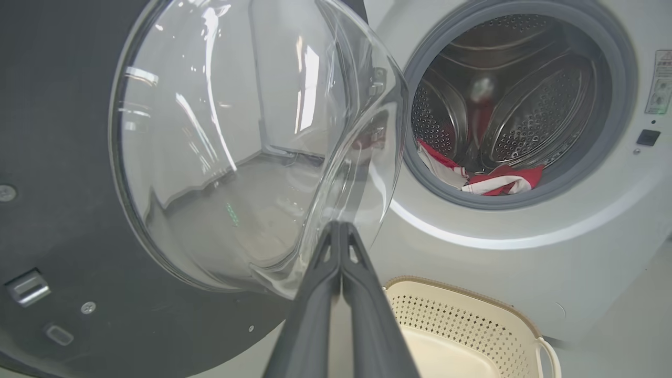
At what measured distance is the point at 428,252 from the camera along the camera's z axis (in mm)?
538

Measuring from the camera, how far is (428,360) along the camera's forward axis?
507 millimetres

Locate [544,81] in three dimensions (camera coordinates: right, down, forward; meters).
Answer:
(0.488, -0.281, 0.584)

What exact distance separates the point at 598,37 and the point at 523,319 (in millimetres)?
429

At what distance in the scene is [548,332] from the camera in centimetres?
53.3

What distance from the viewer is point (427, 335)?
0.55 metres

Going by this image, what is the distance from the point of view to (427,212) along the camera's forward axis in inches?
20.17

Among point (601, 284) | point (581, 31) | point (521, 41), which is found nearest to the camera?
point (581, 31)

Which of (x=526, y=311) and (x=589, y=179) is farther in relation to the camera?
(x=526, y=311)

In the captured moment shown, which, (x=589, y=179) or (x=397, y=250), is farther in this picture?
(x=397, y=250)

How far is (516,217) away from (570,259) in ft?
0.38

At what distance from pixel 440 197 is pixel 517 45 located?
1.315ft

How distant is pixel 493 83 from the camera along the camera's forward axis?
62.4cm

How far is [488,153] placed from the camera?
69.6cm

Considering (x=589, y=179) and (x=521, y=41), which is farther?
(x=521, y=41)

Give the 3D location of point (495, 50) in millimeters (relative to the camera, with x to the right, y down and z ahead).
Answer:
(360, -342, 570)

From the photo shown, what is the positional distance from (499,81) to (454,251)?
440mm

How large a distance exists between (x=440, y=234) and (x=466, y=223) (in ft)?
0.18

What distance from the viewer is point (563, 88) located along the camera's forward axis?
576 mm

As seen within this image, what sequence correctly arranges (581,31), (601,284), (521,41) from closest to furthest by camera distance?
(581,31) < (601,284) < (521,41)

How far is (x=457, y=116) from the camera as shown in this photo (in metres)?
0.68

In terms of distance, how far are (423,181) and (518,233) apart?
0.636ft

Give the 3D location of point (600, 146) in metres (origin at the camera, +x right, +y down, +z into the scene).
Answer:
(0.383, -0.079, 0.355)
